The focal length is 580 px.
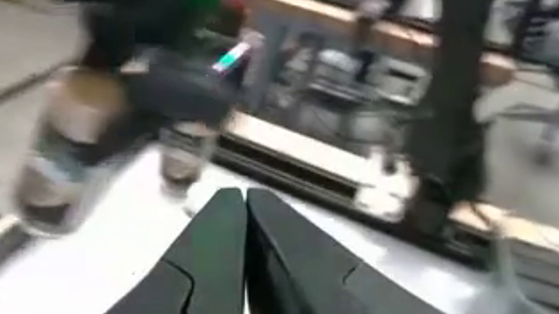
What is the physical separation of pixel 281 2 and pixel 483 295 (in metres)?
1.357

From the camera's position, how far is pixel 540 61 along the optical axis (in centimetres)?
183.5

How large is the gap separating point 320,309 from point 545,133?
4048 mm

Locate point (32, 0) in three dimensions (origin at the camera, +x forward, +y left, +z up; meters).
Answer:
(3.834, 1.757, 1.112)

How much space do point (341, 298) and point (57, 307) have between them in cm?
49.5

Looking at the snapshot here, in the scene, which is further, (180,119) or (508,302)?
(508,302)

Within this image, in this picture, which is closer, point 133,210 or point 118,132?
point 118,132

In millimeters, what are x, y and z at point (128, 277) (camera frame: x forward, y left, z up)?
(559, 149, -118)

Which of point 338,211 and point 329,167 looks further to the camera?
point 329,167

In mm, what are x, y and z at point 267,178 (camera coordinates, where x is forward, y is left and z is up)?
(781, 20, -28)

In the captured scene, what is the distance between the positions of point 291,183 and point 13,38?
9.872ft

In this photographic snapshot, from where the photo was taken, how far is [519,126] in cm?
386.6

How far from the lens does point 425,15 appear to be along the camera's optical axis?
6.441 ft

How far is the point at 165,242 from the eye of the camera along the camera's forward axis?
0.619 m

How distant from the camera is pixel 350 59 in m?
3.214

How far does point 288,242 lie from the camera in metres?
0.082

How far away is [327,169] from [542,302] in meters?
0.342

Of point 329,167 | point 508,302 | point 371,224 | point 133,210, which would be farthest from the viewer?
point 329,167

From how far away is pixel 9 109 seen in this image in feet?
8.281

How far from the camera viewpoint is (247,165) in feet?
2.590

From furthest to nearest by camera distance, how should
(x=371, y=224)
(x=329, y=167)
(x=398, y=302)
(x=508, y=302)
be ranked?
(x=329, y=167) > (x=371, y=224) > (x=508, y=302) > (x=398, y=302)

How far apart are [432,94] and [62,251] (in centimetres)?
41.6

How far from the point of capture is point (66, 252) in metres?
0.562
